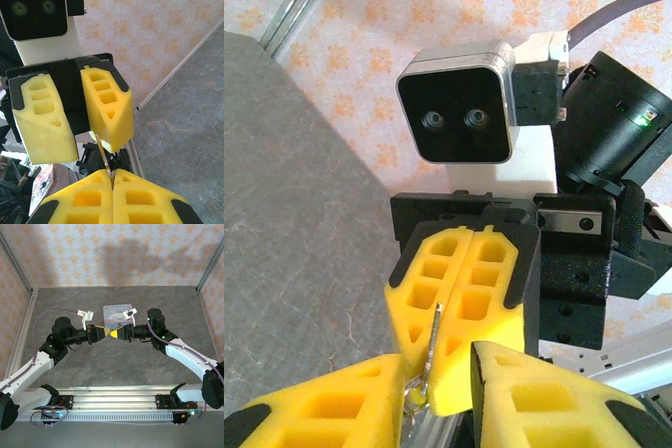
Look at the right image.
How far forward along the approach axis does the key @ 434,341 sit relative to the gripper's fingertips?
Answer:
14 mm
